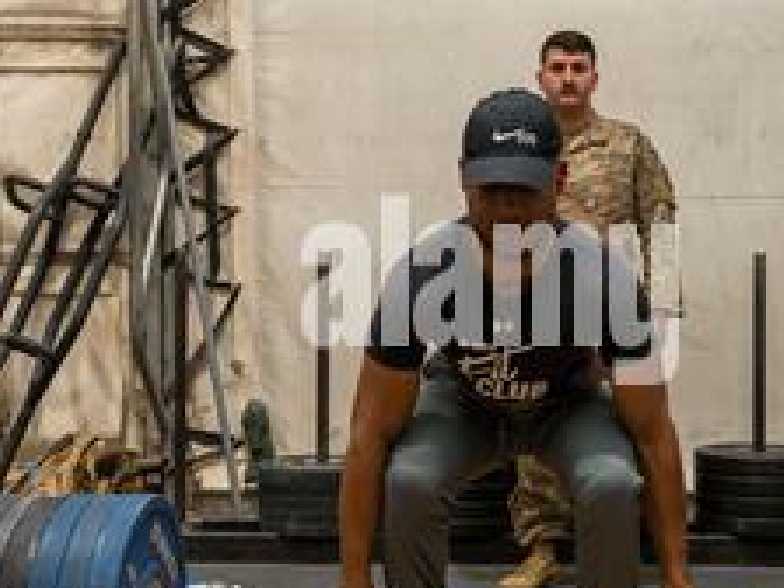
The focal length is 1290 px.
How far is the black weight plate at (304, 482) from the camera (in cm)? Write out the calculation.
Endpoints: (258, 474), (339, 483)
Physical span ≈ 22.1 cm
Apparent span = √((339 - 258)² + (483 - 474)²) = 81 px
Depth = focal length × physical span / apparent span = 1290 × 22.1 / 81 = 352.0 cm
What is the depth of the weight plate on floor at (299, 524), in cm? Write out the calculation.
Endpoints: (261, 524), (337, 524)
Physical span ≈ 20.5 cm
Apparent span = 337 - 261 = 76 px
Depth = focal length × physical span / apparent span = 1290 × 20.5 / 76 = 348.0 cm
